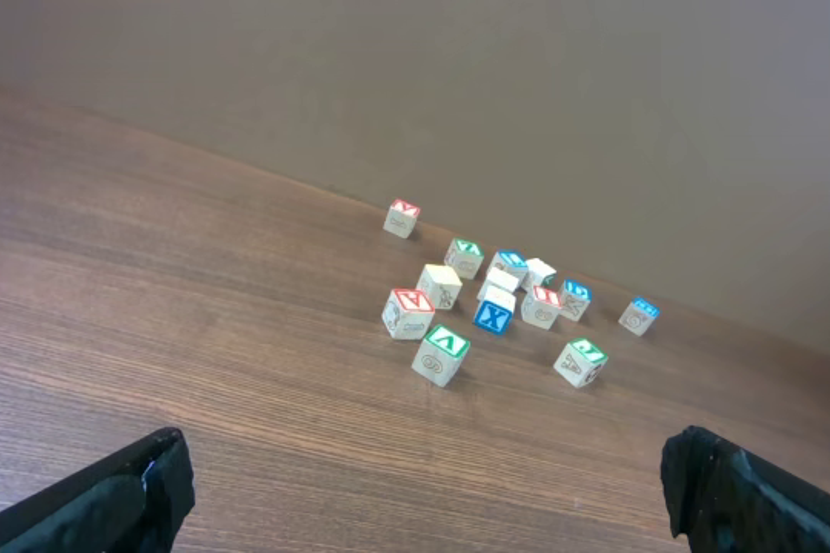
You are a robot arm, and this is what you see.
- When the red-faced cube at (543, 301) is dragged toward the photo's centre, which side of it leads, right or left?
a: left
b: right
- a
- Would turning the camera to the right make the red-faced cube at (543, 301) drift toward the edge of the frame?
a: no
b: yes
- a
